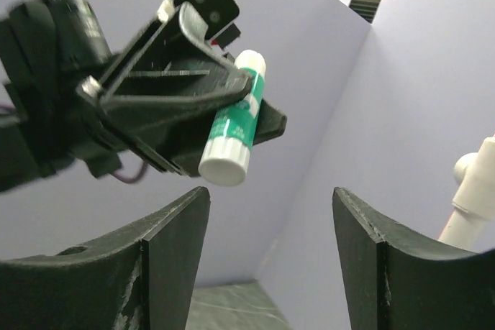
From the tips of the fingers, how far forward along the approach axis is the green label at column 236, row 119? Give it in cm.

About 1.6cm.

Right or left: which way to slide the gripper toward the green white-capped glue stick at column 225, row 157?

Left.

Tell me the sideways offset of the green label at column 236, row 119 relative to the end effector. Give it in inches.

Left by 0.6in.

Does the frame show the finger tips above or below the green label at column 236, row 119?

Below.

